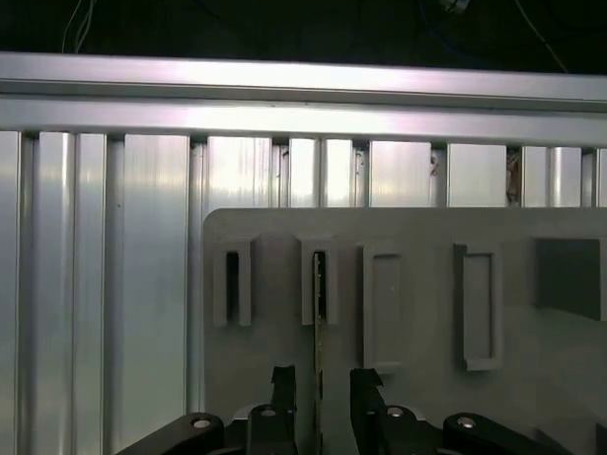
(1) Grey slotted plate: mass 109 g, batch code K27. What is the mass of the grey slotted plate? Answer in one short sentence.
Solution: The grey slotted plate has a mass of 109 g.
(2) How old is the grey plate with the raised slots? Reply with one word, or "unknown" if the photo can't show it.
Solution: Unknown
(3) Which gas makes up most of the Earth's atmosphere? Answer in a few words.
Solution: Nitrogen gas
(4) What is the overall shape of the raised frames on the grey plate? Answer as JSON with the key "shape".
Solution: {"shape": "rectangular"}
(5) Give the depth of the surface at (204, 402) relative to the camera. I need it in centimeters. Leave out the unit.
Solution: 18.4
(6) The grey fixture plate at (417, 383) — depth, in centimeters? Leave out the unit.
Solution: 18.7
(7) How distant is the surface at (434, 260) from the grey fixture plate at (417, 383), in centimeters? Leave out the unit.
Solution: 6.0
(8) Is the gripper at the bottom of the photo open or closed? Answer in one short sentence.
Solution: The gripper is open, with a gap between its two fingers.
